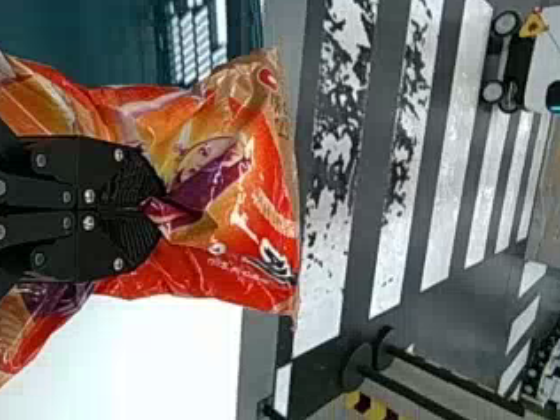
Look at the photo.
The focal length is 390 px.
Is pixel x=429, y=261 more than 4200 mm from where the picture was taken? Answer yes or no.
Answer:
No.
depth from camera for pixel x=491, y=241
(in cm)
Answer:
412.8 cm.
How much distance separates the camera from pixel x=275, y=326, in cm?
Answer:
183.0 cm.
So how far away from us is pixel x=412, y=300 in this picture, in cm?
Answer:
290.3 cm.
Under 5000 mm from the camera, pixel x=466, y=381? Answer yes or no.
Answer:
Yes.
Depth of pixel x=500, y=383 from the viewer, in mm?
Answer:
6044 mm.
